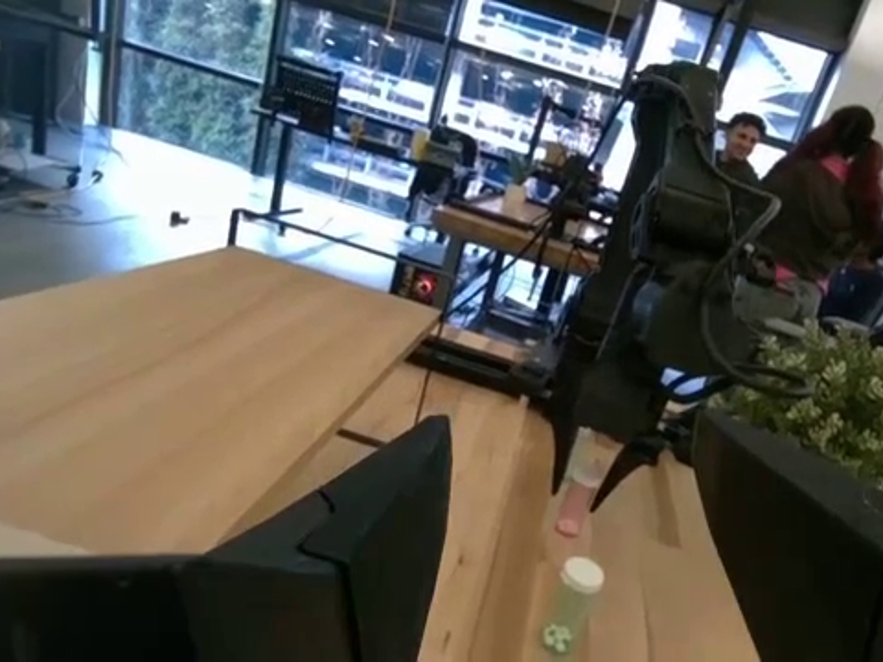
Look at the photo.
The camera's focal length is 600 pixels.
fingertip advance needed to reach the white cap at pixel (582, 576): 0.211 m
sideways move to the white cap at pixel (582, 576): 0.031 m to the right
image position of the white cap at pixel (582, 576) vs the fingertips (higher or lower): lower
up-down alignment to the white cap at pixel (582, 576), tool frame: 0.221 m down
